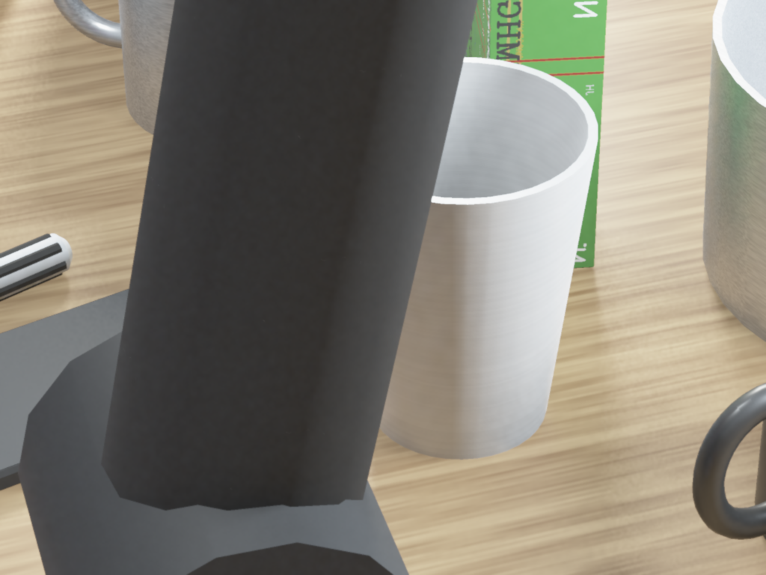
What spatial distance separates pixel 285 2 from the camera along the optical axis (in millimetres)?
571

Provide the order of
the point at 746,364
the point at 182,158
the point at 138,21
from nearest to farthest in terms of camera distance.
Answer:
the point at 182,158
the point at 746,364
the point at 138,21

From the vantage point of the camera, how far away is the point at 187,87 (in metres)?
0.597

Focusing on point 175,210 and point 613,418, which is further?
point 613,418

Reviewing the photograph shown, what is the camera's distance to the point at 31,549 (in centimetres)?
83.5

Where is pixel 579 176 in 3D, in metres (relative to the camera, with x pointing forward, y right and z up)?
(0.812, 0.062, 0.035)

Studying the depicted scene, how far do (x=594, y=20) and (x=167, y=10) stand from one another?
184mm

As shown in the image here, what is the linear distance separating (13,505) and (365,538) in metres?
0.232

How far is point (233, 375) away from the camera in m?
0.624

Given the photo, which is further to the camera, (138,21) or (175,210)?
(138,21)

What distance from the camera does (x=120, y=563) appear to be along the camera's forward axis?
0.647 meters

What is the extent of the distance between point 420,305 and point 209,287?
218 millimetres

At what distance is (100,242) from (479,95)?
0.596 ft

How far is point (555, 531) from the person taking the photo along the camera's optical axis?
0.841 m

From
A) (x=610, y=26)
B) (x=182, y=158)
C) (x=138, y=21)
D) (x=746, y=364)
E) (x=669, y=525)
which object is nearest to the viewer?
(x=182, y=158)

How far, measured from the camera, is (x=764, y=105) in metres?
0.870

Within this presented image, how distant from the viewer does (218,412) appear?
2.069ft

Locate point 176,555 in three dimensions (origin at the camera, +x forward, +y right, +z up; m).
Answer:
(0.637, -0.051, -0.066)

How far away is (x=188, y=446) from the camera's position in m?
0.638

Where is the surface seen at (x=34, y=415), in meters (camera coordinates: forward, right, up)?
(0.712, -0.096, -0.035)

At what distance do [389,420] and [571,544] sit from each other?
79mm

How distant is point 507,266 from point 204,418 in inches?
7.98

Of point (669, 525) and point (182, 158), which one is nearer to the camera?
point (182, 158)
